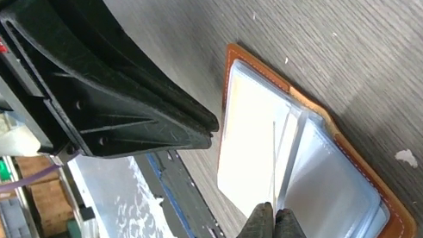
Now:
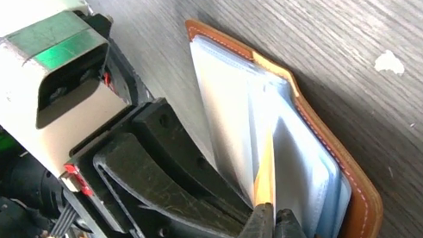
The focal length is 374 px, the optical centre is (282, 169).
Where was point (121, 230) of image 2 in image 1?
moved
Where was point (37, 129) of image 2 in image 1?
moved
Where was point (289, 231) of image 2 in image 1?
on the gripper
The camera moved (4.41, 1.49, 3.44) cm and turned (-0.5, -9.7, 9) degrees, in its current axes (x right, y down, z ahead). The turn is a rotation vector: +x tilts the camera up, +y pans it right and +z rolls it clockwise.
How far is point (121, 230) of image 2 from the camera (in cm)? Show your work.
Same point in image 1: it moved, so can't triangulate
Depth by eye ~ 19.8 cm
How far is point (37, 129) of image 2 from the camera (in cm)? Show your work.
Same point in image 1: it moved, so can't triangulate
Depth by eye ~ 16.7 cm
